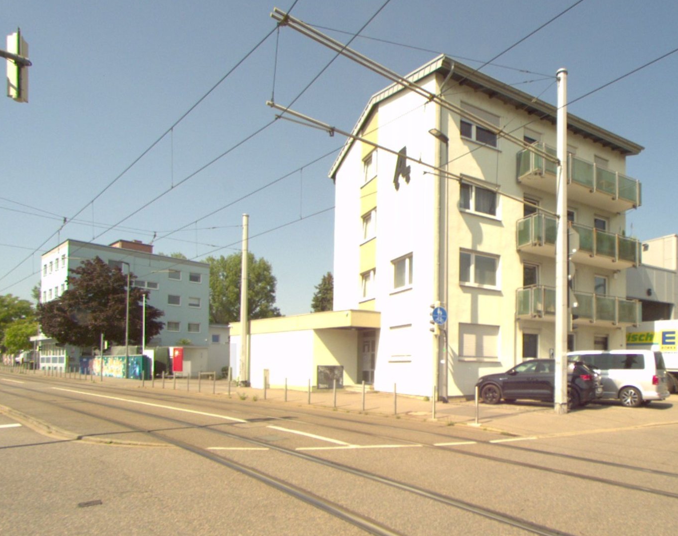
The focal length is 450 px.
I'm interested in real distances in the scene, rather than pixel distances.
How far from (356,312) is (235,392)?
7.06 m

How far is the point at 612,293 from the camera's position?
19.2 metres

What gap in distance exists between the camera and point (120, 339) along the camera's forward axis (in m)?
50.1

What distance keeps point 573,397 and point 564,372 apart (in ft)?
4.72

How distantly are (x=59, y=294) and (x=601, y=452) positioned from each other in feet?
210

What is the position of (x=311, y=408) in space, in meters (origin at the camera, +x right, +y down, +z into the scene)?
(-0.87, 4.78, 15.56)

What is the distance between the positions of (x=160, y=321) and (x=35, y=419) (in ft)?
131

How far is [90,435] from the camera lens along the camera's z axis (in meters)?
10.7

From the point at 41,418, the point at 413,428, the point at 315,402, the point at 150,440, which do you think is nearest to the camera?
the point at 150,440

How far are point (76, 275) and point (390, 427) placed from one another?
5569cm

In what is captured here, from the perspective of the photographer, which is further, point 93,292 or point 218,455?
point 93,292

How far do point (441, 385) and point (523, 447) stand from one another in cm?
733

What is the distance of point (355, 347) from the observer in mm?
21591

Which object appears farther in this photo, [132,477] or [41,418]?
[41,418]

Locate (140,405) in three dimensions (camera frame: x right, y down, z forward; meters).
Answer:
(-6.59, 4.86, 17.12)

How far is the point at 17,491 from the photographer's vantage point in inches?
255

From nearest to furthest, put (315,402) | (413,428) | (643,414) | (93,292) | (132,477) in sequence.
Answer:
(132,477), (413,428), (643,414), (315,402), (93,292)

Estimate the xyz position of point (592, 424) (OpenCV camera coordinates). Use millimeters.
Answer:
(6546, 3919, 10177)

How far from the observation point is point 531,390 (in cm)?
1292

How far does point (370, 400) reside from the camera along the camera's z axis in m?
17.1

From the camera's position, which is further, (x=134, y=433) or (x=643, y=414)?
(x=643, y=414)

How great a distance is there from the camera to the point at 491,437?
923 centimetres

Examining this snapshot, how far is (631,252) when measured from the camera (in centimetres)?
1830
